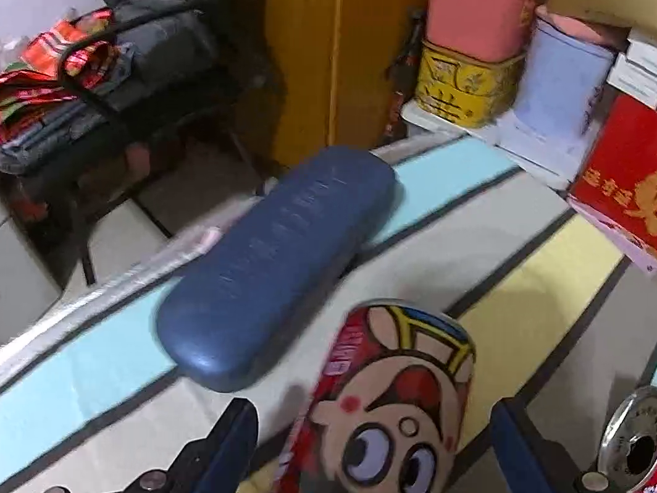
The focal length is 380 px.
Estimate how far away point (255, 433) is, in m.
0.107
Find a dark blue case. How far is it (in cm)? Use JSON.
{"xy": [239, 305], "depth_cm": 13.9}
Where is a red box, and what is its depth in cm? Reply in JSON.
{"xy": [650, 174], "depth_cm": 64.4}
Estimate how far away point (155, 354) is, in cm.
14.9
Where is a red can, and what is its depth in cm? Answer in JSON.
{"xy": [365, 464], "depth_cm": 9.6}
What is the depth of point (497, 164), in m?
0.255
